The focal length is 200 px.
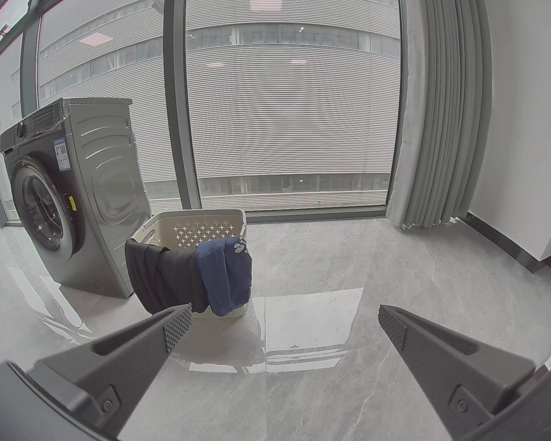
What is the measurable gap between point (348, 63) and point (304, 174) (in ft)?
2.633

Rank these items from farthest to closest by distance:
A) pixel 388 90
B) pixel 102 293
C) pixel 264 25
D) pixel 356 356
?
pixel 388 90, pixel 264 25, pixel 102 293, pixel 356 356

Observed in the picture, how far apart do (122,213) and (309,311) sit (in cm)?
88.2

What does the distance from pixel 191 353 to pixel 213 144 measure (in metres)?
1.145

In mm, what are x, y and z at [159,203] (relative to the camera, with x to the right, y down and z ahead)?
(-859, -115, 1377)

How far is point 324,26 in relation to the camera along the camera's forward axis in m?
0.897

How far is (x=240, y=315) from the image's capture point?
28.93 inches

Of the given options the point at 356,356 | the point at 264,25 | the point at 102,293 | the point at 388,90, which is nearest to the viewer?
the point at 356,356

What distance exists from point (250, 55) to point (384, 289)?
4.780 ft

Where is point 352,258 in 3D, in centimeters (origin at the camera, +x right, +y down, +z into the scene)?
(40.5, 20.4, 102.7)

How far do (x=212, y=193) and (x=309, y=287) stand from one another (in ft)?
3.026

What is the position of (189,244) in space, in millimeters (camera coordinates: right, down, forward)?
(-371, 108, 835)

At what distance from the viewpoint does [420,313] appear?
2.211ft

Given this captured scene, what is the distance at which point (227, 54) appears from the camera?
0.965 meters

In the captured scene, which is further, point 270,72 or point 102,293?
point 270,72

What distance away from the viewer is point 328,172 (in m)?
1.359

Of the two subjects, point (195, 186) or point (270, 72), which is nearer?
point (270, 72)

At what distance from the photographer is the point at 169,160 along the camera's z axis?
4.026ft

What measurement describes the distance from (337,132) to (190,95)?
978 millimetres

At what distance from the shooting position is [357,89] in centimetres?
109.5

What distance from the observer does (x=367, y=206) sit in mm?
1485

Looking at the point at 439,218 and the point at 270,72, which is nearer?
the point at 270,72

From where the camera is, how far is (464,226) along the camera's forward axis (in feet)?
4.002
